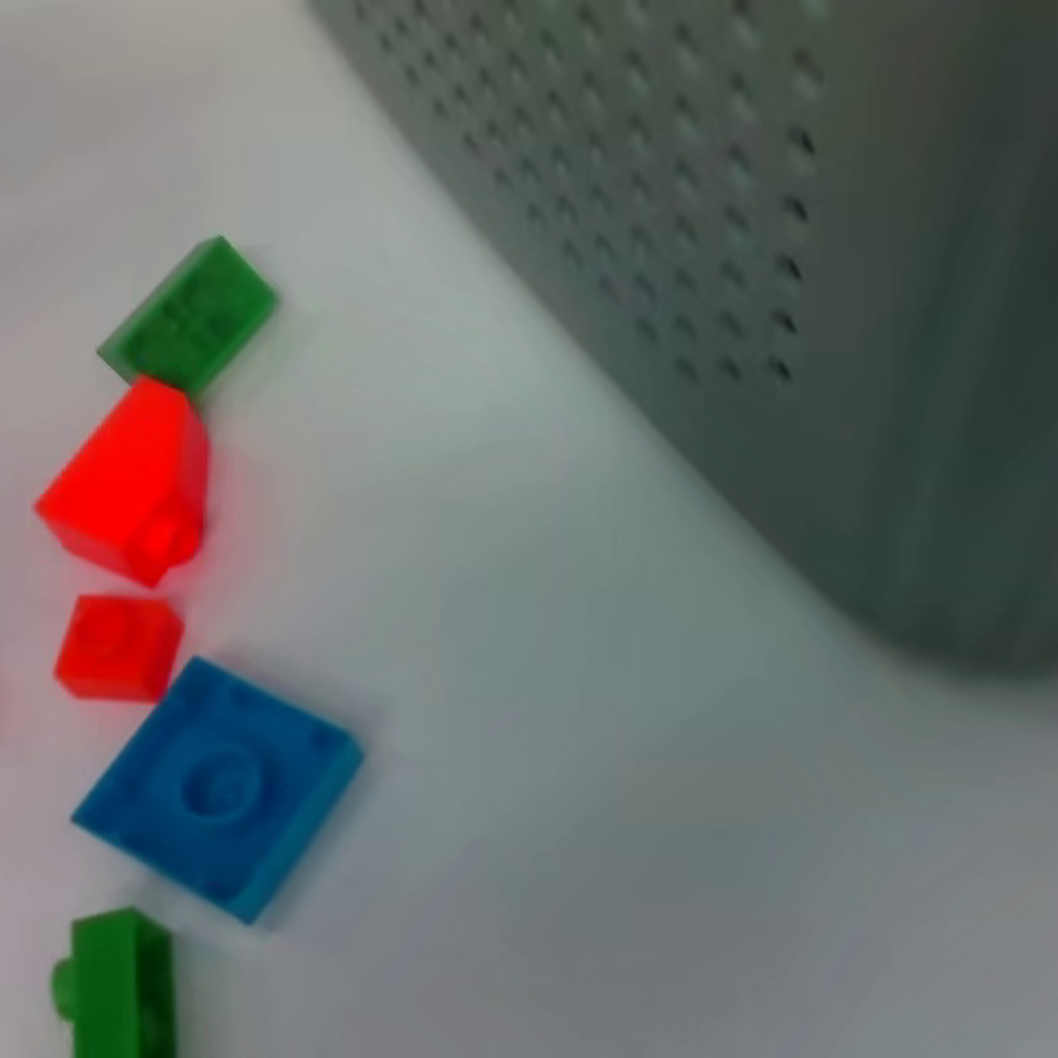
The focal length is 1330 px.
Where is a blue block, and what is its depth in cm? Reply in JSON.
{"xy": [217, 794], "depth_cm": 20.8}
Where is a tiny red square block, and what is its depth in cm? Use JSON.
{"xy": [120, 649], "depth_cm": 22.3}
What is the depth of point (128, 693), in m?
0.224
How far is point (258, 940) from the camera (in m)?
0.206
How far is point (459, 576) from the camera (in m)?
0.237
